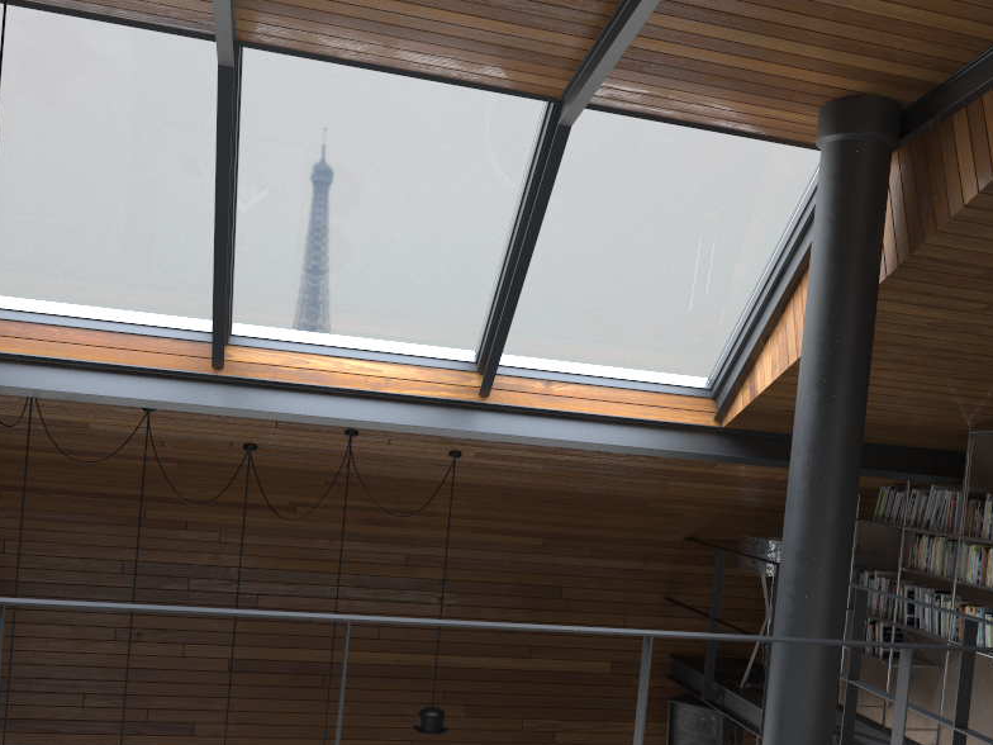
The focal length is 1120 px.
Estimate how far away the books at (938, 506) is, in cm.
661.1
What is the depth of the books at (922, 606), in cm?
667.2
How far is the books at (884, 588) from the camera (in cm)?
710.4
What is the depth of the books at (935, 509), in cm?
648.2
